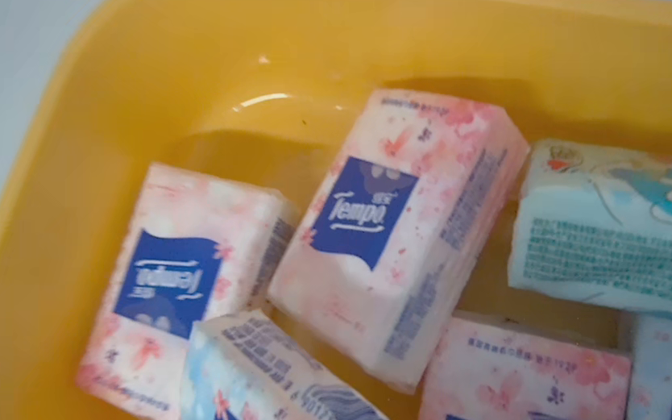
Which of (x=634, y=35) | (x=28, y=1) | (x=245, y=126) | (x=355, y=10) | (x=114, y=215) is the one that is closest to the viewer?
(x=634, y=35)

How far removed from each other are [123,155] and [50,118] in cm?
2.9

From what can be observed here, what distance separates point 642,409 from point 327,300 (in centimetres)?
8.0

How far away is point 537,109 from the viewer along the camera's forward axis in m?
0.164

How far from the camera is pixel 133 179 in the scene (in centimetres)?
18.2

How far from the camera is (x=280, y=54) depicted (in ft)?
0.590

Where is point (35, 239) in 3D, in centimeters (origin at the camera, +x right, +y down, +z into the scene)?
(-8.8, 0.8, 15.6)

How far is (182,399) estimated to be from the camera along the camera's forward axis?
127 mm

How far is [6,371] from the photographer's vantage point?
15.2 centimetres

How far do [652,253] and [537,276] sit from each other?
0.026 meters

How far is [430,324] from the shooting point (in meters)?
0.143

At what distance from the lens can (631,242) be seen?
5.16 inches

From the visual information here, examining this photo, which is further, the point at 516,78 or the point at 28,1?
the point at 28,1

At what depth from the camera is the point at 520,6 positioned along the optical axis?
132 mm

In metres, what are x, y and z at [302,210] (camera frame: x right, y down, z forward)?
(-0.012, 0.000, 0.196)

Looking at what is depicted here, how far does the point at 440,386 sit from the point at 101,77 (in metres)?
0.129

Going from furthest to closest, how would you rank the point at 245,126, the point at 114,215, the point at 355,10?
the point at 245,126 → the point at 114,215 → the point at 355,10

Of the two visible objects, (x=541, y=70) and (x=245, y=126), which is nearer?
(x=541, y=70)

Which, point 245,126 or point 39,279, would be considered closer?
point 39,279

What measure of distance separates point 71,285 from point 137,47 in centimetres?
7.2

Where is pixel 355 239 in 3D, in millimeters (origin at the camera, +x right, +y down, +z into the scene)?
(5, 7, 148)

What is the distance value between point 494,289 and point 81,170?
13.4 centimetres

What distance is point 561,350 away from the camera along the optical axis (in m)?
0.142
